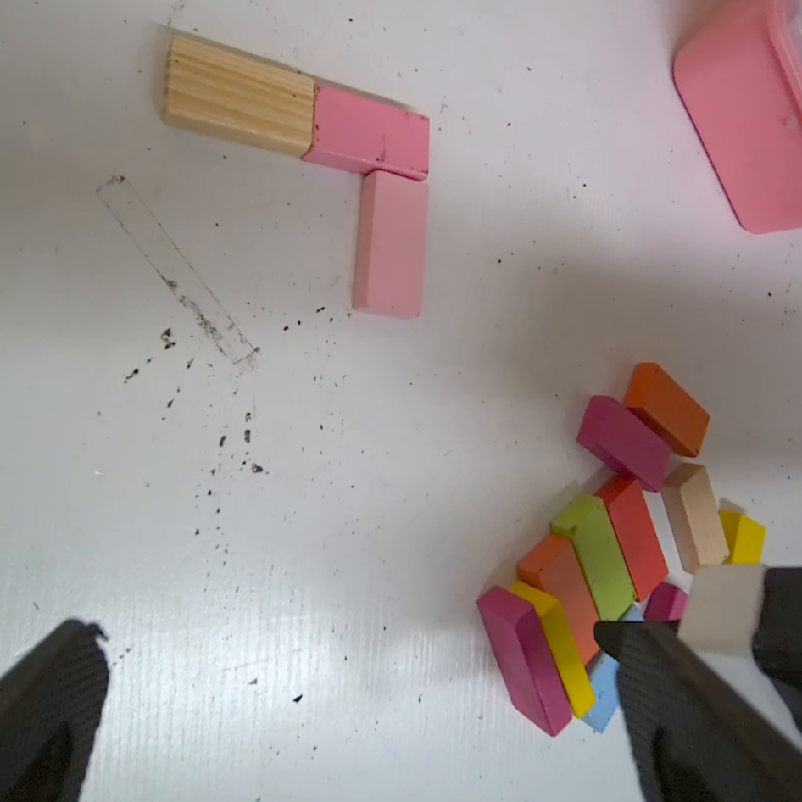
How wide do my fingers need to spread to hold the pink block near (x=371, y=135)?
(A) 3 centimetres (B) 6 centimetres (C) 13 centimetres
A
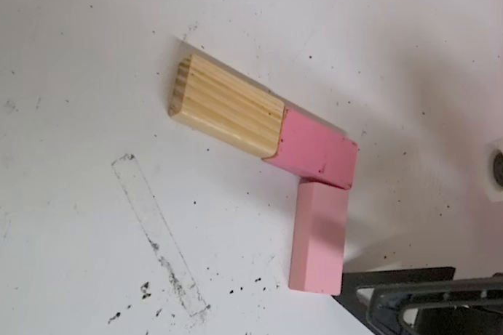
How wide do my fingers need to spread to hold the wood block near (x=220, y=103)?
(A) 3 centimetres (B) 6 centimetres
A
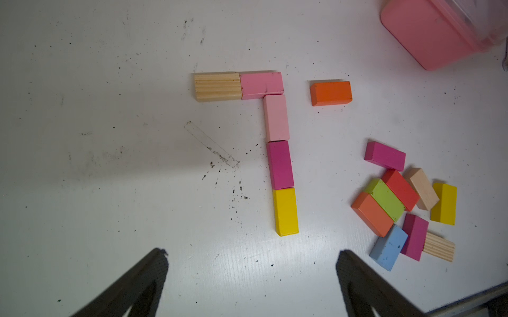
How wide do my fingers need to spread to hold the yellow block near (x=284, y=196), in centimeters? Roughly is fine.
3 centimetres.
